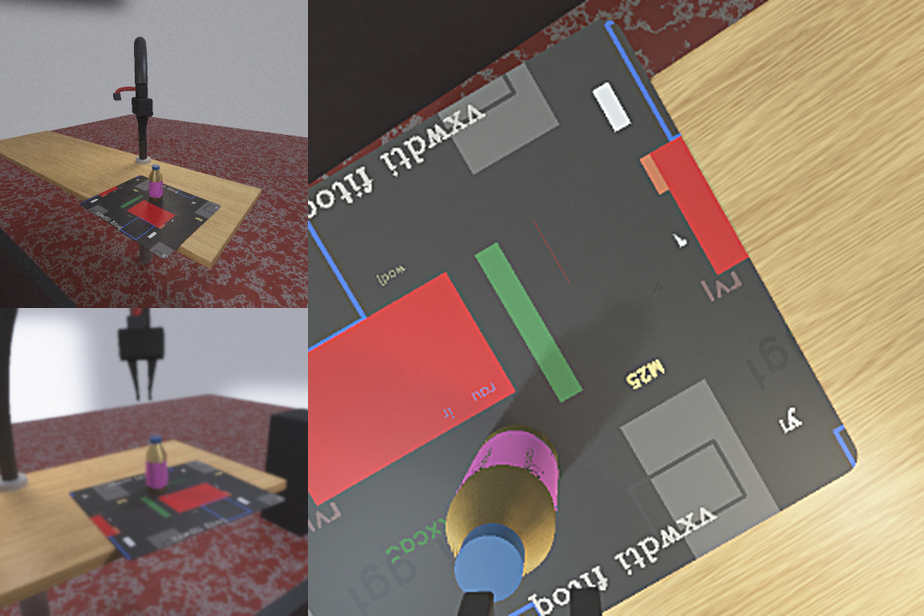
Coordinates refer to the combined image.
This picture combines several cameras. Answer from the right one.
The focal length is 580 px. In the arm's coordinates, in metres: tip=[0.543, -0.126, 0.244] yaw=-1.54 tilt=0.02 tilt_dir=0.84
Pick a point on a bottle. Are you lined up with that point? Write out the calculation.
Bottle: at (505, 511)
Where the gripper would land: (554, 404)
Gap right in the image ~ -0.022 m
Gap up in the image ~ -0.024 m
Image right, in the arm's axes = (cos(yaw), sin(yaw)) = (cos(-1.54), sin(-1.54)) = (0.031, -1.000)
Image up, in the arm's axes = (-sin(yaw), cos(yaw)) = (1.000, 0.031)
Move = gap right * image right + gap up * image up = -0.022 * (0.031, -1.000) + (-0.024) * (1.000, 0.031) = (-0.025, 0.021) m
Goal = tip + move = (0.543, -0.126) + (-0.025, 0.021) = (0.518, -0.105) m
Distance to move = sqrt((-0.025)**2 + 0.021**2) = 0.033 m
Lined up (within 0.02 m)? 0.033 >= 0.02, so no
